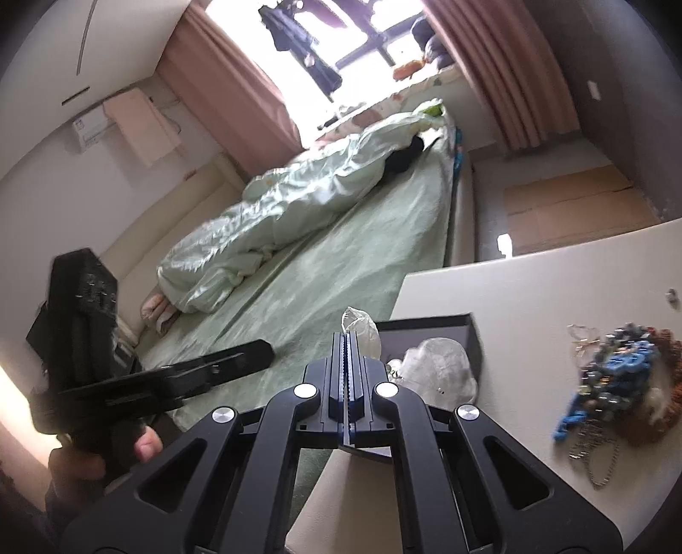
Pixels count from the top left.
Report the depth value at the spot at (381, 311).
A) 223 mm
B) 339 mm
B)

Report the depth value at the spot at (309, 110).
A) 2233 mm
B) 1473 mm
A)

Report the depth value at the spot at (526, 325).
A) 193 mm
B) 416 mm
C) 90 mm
A)

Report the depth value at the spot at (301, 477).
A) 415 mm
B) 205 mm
B)

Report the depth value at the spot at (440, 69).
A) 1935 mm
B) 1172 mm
B)

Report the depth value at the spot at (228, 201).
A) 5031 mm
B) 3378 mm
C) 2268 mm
C)

